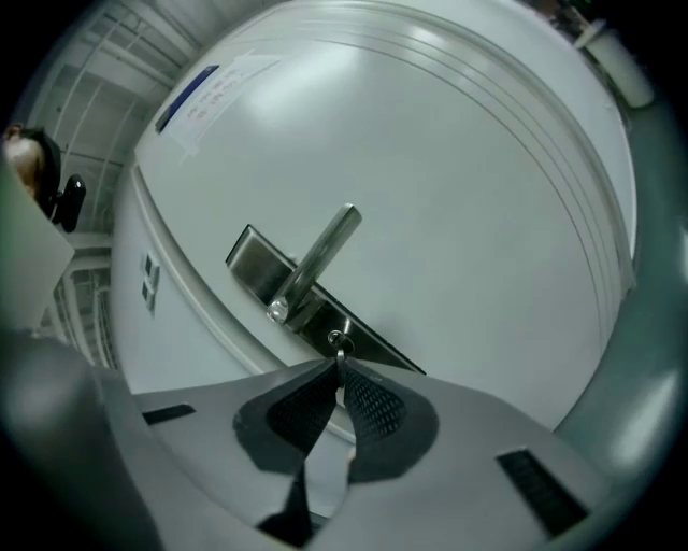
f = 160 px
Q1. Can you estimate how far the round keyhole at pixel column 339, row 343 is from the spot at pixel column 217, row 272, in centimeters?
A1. 21.7 cm

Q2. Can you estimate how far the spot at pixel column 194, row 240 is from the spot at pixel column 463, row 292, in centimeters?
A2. 43.0 cm

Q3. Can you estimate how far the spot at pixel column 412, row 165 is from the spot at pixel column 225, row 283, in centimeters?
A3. 31.8 cm

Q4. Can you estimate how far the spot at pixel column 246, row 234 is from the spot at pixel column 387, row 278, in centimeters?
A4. 19.9 cm

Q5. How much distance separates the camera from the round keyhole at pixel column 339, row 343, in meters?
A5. 0.196 m

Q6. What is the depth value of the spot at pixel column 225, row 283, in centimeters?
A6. 22.1 cm

